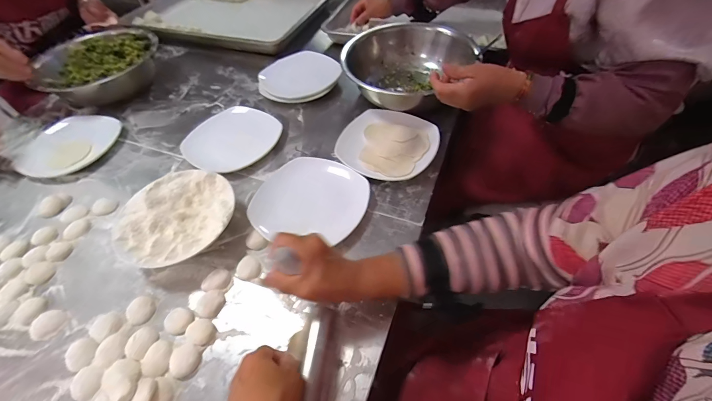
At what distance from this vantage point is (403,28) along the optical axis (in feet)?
2.487

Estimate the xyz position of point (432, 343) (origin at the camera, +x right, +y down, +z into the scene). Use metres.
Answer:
(0.109, 0.205, 0.449)

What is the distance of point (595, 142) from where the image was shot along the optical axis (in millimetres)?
592

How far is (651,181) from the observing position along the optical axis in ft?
0.832

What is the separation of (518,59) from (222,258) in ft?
2.086

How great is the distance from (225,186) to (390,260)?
29.7cm

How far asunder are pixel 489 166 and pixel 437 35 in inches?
13.35

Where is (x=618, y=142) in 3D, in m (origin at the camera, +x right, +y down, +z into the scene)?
(0.484, -0.106, 0.578)

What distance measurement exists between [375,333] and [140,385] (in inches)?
11.01

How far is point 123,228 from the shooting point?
468 mm

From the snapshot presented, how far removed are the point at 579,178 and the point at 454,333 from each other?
42.6cm

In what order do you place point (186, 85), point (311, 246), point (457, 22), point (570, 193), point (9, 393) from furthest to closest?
point (457, 22) > point (186, 85) > point (570, 193) > point (9, 393) > point (311, 246)

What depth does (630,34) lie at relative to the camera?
43.3 cm

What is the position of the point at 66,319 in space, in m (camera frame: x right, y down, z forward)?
(-0.401, 0.165, 0.434)

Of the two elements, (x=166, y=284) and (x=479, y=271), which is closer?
(x=479, y=271)

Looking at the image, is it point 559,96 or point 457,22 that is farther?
point 457,22

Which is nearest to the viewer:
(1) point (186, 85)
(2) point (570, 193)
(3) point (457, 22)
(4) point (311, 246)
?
(4) point (311, 246)

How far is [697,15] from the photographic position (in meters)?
0.401

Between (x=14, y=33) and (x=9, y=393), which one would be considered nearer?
(x=9, y=393)

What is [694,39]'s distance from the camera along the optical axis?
0.412 m

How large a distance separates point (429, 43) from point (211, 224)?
2.089 ft

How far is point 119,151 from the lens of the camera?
66.4cm

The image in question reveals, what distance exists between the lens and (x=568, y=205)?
32.3cm
